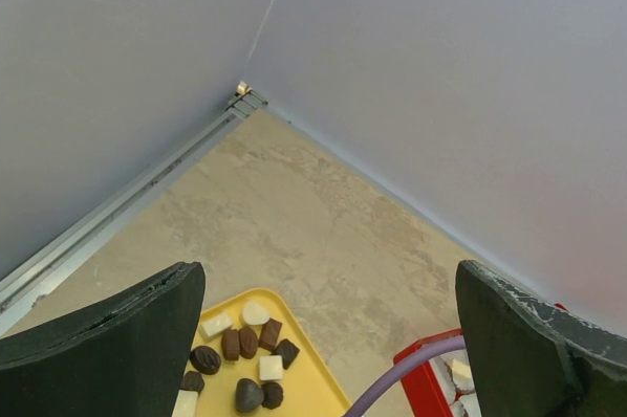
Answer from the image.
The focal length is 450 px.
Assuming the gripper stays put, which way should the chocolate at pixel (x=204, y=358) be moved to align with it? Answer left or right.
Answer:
right
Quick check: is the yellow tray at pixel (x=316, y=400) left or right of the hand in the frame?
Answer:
left
